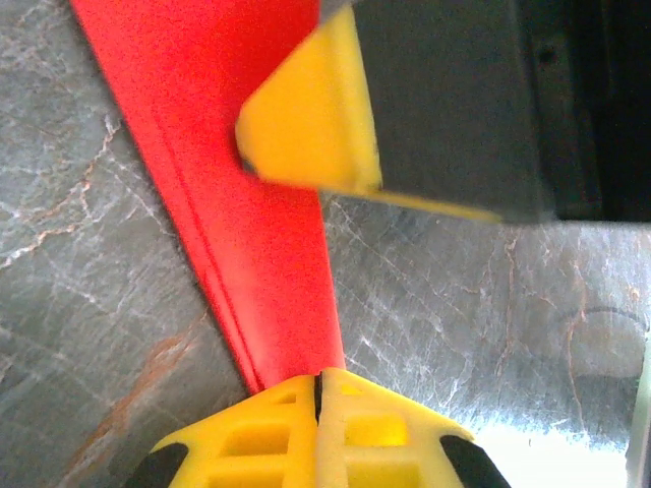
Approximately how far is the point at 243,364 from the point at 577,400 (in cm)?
18.8

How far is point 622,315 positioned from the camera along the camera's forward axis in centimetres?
27.0

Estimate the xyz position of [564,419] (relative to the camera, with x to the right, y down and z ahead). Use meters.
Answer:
(0.114, 0.081, 0.185)

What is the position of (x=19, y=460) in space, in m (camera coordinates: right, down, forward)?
(-0.049, 0.035, 0.064)

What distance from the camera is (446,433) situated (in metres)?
0.064

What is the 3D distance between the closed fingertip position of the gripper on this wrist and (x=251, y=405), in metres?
0.023

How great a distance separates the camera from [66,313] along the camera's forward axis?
0.072 metres

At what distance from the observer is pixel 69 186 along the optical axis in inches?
3.04

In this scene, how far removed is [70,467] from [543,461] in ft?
0.577

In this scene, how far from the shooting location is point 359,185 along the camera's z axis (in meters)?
0.077

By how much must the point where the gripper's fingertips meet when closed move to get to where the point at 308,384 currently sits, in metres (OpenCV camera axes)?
(-0.004, -0.005, -0.009)

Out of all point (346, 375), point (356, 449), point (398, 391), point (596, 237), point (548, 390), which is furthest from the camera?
point (596, 237)

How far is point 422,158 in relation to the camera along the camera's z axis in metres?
0.075

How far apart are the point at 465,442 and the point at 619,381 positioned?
0.245 metres

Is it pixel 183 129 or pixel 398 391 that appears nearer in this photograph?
pixel 183 129

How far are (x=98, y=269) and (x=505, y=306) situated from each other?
0.157m

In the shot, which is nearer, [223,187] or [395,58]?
[395,58]

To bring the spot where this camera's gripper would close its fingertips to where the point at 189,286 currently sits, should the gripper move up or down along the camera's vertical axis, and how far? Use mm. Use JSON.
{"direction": "up", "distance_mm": 26}

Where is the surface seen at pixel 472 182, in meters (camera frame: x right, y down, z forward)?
(0.028, -0.012, 0.075)

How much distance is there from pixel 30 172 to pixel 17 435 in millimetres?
46

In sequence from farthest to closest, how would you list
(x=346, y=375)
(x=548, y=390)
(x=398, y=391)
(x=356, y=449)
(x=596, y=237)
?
1. (x=596, y=237)
2. (x=548, y=390)
3. (x=398, y=391)
4. (x=346, y=375)
5. (x=356, y=449)

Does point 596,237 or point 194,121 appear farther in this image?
point 596,237

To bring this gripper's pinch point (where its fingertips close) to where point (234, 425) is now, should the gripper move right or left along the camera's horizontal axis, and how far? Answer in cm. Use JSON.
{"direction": "left", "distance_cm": 1.6}

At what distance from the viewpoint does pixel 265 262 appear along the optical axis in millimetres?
99

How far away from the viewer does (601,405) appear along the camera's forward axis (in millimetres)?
216

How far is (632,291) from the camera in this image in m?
0.297
